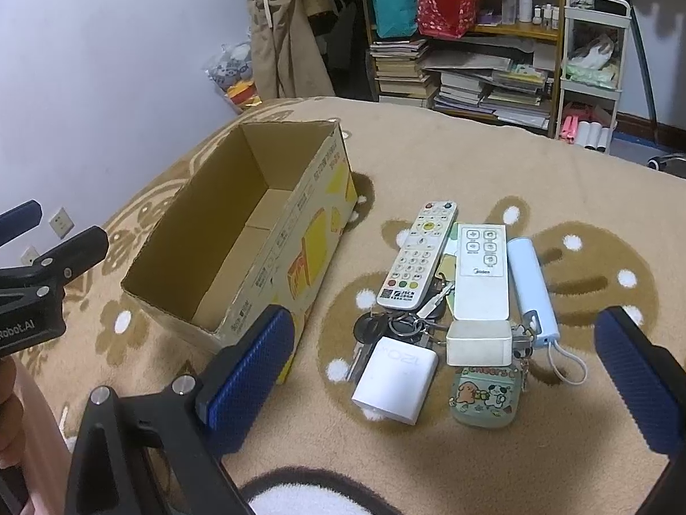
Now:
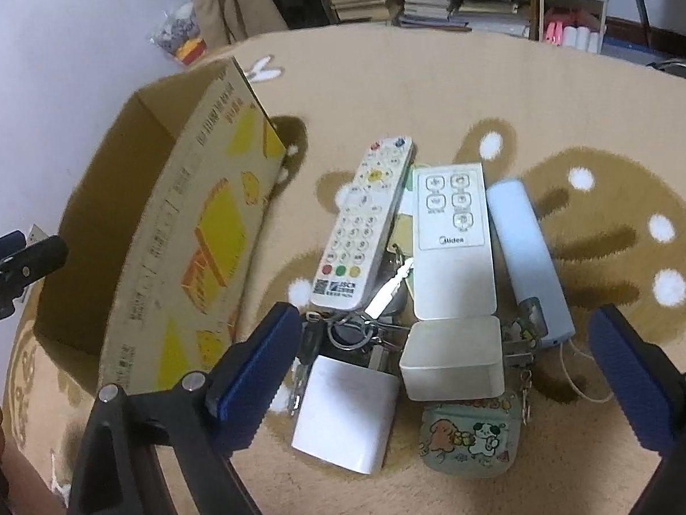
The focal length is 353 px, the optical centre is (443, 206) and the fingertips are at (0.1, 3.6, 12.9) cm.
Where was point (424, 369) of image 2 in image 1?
[462, 341]
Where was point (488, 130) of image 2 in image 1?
[510, 204]
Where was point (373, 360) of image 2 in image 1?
[420, 344]
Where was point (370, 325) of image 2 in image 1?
[419, 322]
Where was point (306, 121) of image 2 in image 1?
[373, 180]
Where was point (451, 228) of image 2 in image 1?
[482, 264]
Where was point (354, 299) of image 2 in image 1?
[412, 302]
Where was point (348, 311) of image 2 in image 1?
[406, 311]
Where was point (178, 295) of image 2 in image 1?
[284, 280]
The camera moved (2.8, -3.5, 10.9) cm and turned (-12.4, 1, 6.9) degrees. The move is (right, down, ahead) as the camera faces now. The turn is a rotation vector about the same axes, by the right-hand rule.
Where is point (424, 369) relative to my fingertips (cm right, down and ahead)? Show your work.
Same point in image 1: (462, 341)
Lens distortion: small
Corrected for the turn = (462, 341) rotated by (12.4, -1, -6.9) degrees = (466, 256)
Shift in y = 256 − 369 = -113 px
Pixels from centre = 256 − 206 = 50 px
Depth = (focal length × move down − pixels from centre × move ahead) / shift = (353 × (-3.5) − 50 × 10.9) / (-113) = (-1235.5 − 545) / (-113) = -1780.5 / (-113) = 15.8 cm
Right of the camera ≈ -0.9 cm
Down from the camera ≈ 7.9 cm
Offset = (right, down, depth) − fingertips = (-0.9, 7.9, 15.8) − (0.1, 3.6, 12.9) = (-1.0, 4.3, 2.9) cm
Between the fingers? no
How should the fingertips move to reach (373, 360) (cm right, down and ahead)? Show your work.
Same point in image 1: (420, 344)
Lens distortion: large, but it mostly cancels out here
Corrected for the turn = (420, 344) rotated by (12.4, -1, -6.9) degrees = (427, 264)
Shift in y = 264 − 360 = -96 px
Pixels from centre = 264 − 206 = 58 px
Depth = (focal length × move down − pixels from centre × move ahead) / shift = (353 × (-3.5) − 58 × 10.9) / (-96) = (-1235.5 − 632.2) / (-96) = -1867.7 / (-96) = 19.5 cm
Right of the camera ≈ -4.2 cm
Down from the camera ≈ 9.2 cm
Offset = (right, down, depth) − fingertips = (-4.2, 9.2, 19.5) − (0.1, 3.6, 12.9) = (-4.3, 5.6, 6.6) cm
Between the fingers? no
